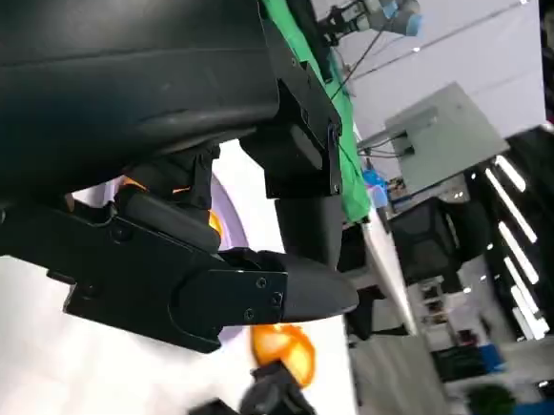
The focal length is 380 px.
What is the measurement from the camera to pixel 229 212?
432 millimetres

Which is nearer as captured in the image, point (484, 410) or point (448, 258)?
point (448, 258)

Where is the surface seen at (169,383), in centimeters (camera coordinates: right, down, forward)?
(-8.3, 13.7, 28.6)

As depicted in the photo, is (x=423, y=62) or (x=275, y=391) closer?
(x=275, y=391)

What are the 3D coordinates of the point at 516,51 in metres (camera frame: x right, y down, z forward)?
(1.304, -0.851, 2.017)

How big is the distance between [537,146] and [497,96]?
254.0cm

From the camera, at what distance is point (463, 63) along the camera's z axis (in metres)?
2.092

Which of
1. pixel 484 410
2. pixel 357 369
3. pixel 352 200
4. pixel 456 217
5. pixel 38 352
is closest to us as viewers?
pixel 38 352

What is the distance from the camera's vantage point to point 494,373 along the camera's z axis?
4518 millimetres

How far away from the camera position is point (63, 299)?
0.765ft

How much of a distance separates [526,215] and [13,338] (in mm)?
5500

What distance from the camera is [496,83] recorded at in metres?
2.119

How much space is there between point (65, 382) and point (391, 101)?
2.325 meters

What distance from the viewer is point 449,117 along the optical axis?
146.8cm

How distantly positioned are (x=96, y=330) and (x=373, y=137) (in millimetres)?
1470

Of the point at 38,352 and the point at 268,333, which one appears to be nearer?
the point at 38,352

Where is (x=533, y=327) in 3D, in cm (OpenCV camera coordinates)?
(316.9, 149.1, 448.4)

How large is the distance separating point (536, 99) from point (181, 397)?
2.545 m

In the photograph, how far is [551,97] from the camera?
3.650 metres

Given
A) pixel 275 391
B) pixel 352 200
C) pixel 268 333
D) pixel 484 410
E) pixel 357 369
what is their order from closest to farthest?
pixel 275 391
pixel 268 333
pixel 352 200
pixel 357 369
pixel 484 410

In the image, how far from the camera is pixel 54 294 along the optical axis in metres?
0.229

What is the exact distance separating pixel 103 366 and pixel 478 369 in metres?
5.477

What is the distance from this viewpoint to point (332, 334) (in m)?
0.687
